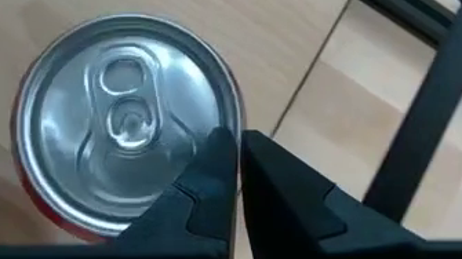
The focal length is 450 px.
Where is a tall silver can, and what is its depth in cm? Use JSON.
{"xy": [128, 92], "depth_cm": 11.5}
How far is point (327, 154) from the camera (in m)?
0.287
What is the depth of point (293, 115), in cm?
28.9
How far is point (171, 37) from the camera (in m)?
0.120
